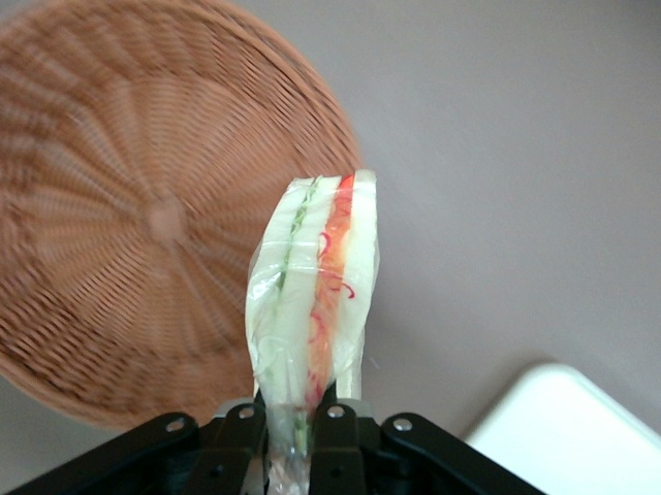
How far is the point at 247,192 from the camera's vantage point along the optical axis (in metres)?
0.296

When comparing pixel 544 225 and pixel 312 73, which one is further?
pixel 544 225

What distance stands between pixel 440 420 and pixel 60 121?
37.4 centimetres

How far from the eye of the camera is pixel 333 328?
135mm

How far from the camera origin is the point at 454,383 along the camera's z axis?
0.327 metres

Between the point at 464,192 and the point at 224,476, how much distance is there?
27.3 centimetres

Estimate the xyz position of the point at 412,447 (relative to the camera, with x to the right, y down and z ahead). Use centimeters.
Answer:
(2.0, 4.9, 10.0)

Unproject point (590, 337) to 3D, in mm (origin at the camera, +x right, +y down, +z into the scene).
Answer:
(208, 69, 322)

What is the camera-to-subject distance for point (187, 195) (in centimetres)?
29.7

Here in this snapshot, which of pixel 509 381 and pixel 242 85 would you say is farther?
pixel 509 381

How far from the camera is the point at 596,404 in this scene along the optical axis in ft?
1.065

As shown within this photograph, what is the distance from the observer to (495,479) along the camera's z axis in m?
0.089

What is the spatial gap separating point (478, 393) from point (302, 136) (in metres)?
0.247

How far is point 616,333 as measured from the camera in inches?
12.65

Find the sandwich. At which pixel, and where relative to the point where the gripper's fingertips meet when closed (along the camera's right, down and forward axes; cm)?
(315, 299), offset (0.6, -3.6, -2.7)

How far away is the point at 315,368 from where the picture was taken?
129mm

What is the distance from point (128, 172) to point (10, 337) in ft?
0.462

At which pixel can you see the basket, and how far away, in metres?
(135, 206), 0.299 metres

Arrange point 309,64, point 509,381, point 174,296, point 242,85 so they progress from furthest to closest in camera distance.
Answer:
point 509,381 → point 174,296 → point 242,85 → point 309,64

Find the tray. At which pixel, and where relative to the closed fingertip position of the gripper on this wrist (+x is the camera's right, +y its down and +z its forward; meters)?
[568, 434], offset (0.206, 0.098, 0.164)
